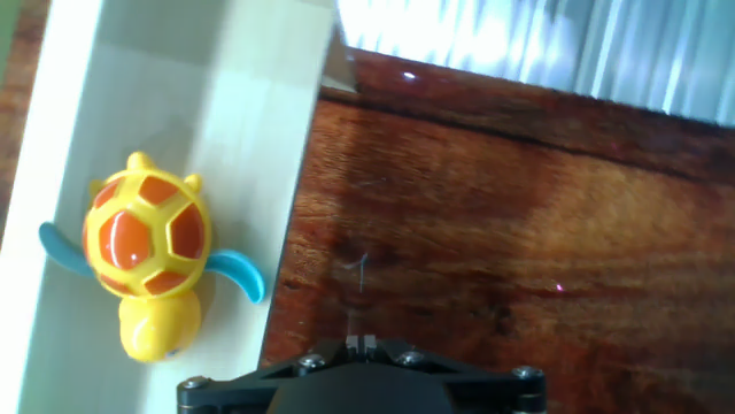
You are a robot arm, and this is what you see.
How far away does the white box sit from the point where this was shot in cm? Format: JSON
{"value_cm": 31.1}

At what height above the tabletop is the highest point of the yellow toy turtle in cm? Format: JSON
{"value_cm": 31.5}

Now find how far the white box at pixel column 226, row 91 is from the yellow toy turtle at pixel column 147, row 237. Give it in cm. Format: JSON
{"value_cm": 10.2}

